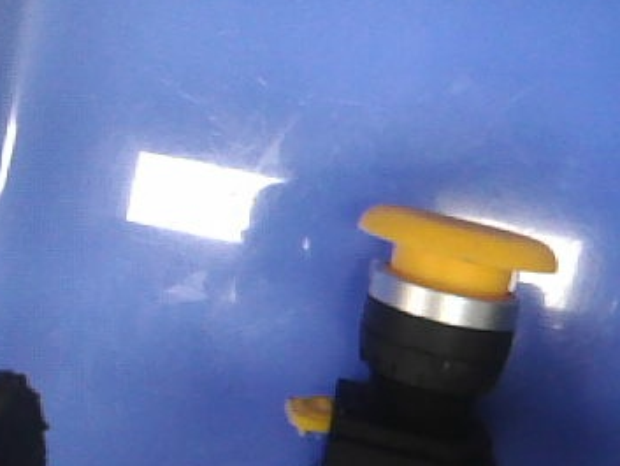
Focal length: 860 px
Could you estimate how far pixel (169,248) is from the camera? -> 19.1 centimeters
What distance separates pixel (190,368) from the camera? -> 19.0 centimeters
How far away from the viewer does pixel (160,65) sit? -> 19.1 centimeters
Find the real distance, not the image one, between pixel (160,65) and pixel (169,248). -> 4.0 centimeters
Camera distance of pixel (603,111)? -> 18.6 centimeters
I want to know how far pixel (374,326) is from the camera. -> 16.2 centimeters
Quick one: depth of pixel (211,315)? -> 19.0 centimeters
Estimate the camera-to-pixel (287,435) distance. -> 18.9 centimeters
